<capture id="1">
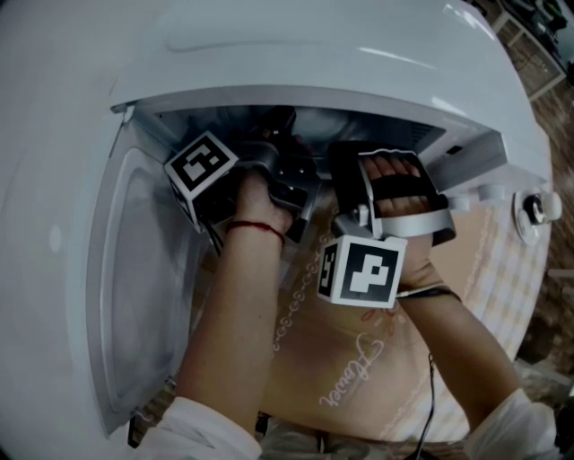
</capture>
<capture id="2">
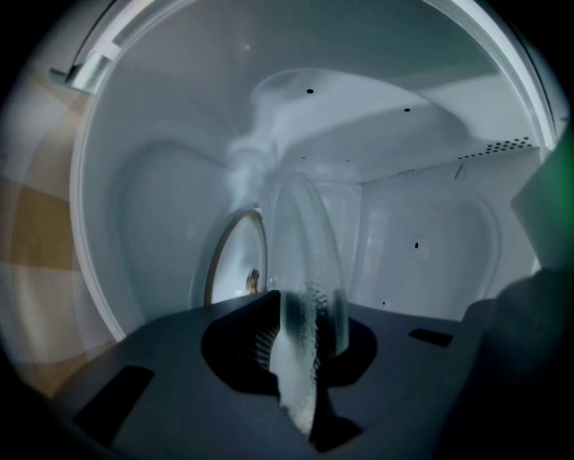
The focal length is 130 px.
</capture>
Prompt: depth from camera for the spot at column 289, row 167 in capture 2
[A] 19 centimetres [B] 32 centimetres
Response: [A]

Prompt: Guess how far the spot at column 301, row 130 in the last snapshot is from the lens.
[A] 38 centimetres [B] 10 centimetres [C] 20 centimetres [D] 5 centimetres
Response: [B]

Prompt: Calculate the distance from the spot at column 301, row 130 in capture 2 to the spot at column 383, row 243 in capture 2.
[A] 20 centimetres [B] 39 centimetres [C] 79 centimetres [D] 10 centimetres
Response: [A]

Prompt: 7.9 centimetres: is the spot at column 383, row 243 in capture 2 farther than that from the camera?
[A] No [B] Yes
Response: [B]

